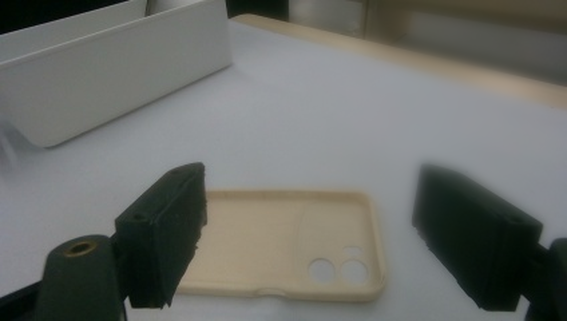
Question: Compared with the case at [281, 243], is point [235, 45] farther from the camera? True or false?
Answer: true

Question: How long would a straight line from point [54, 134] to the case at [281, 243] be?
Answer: 27.4 centimetres

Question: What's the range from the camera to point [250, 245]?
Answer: 20.6 centimetres

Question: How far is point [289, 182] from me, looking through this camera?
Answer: 24.7 centimetres

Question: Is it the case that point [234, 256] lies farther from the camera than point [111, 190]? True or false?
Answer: false

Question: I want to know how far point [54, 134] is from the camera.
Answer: 30.4 centimetres

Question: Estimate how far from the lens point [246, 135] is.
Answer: 30.0 centimetres

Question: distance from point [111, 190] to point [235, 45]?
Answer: 30.9 centimetres

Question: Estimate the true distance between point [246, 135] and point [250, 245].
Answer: 12.8 centimetres

